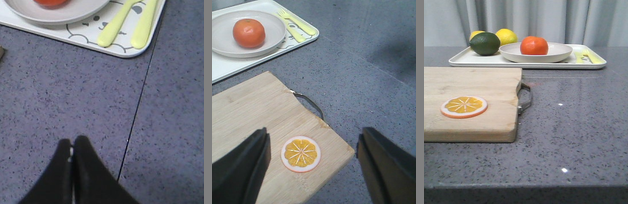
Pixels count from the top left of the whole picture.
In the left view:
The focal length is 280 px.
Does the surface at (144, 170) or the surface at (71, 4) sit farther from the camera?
surface at (71, 4)
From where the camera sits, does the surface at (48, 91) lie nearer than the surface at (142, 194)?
no
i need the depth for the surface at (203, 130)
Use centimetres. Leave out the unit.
35.3
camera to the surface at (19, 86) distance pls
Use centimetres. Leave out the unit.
37.9
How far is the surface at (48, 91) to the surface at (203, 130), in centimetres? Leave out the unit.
19.7
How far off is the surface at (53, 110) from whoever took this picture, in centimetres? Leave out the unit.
36.4
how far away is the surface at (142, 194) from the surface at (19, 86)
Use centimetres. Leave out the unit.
20.4
